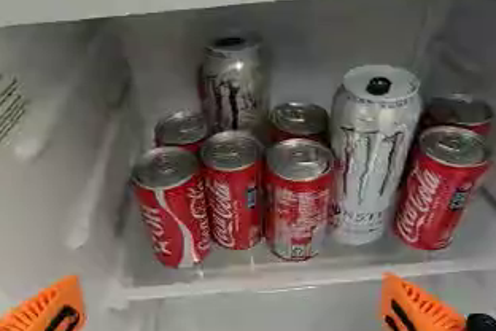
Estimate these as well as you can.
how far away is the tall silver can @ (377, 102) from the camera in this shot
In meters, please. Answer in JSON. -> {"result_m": 0.266}
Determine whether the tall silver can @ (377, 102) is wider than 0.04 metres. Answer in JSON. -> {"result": true}
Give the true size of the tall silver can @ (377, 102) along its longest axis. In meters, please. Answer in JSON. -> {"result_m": 0.151}
